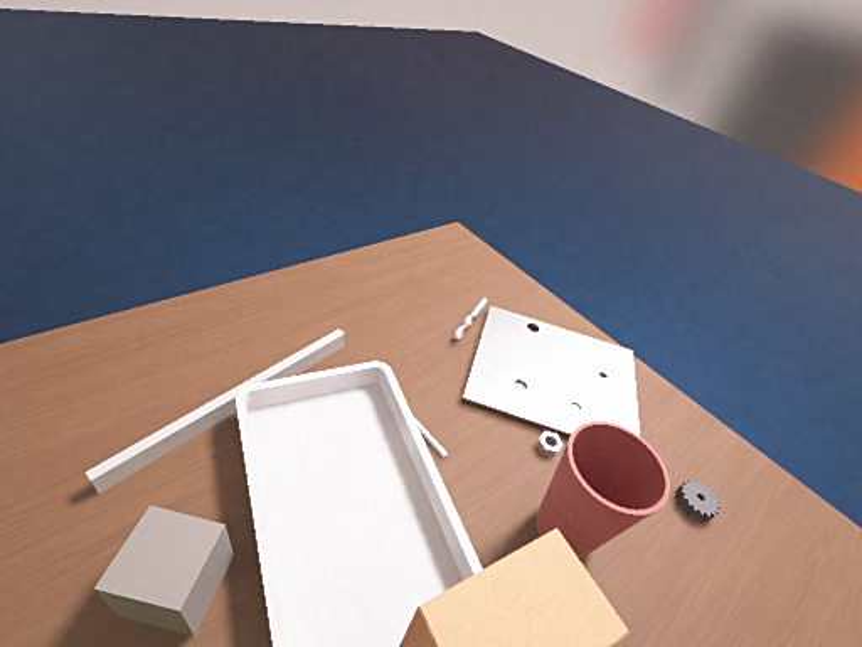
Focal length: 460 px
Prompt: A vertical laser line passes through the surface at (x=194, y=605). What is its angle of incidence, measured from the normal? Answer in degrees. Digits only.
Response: 90

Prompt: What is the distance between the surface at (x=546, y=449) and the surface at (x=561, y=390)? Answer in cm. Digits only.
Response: 8.0

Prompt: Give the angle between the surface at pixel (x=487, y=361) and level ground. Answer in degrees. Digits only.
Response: 0

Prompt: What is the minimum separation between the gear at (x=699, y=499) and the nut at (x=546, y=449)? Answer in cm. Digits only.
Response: 10.8

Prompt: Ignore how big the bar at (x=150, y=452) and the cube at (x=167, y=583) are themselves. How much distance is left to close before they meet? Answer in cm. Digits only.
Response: 6.1

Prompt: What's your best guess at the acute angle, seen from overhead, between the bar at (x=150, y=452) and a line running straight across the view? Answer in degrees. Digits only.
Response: 50

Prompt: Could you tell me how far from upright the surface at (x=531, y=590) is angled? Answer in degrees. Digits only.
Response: 90

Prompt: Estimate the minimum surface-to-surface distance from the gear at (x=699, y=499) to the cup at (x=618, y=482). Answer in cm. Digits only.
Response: 8.9

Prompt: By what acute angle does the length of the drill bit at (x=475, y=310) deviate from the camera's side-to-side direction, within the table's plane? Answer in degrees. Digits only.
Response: 62

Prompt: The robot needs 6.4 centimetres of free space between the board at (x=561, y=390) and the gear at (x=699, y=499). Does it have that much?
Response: No.

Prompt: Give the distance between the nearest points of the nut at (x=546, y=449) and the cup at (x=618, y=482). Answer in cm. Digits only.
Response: 3.9

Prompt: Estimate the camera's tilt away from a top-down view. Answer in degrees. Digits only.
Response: 49

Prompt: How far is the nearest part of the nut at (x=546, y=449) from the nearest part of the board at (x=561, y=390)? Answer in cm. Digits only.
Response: 0.7

